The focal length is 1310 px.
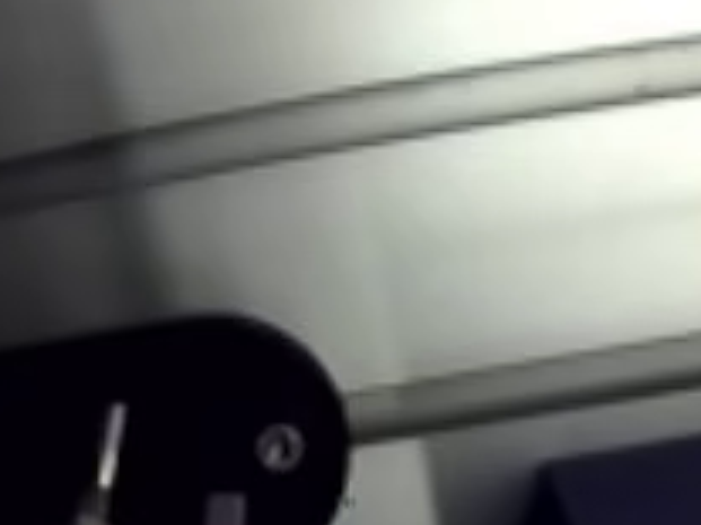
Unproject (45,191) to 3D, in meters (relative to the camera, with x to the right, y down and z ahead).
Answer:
(-0.052, -0.013, 0.218)

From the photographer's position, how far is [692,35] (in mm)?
209

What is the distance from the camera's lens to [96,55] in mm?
210

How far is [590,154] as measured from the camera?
0.212 meters

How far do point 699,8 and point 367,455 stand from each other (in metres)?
0.094

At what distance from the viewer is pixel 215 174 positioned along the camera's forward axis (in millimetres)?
213

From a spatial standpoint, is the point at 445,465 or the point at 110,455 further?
the point at 445,465

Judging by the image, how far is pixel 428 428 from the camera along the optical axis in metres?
0.220

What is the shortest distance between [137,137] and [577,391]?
87 mm

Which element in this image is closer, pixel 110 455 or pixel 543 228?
pixel 110 455

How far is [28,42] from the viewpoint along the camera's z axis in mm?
210

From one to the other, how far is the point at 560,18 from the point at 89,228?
8.5cm

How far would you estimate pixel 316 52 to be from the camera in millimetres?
210

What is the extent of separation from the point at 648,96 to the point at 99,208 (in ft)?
0.306

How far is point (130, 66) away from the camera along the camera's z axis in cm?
21.0

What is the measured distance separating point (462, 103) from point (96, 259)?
0.066 m

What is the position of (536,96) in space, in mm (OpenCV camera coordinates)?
(31, -28, 217)

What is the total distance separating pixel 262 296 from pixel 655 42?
0.256 ft

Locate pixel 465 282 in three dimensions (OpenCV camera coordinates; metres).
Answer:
(0.019, 0.003, 0.214)

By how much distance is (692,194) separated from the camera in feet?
0.696

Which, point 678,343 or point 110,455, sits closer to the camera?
point 110,455
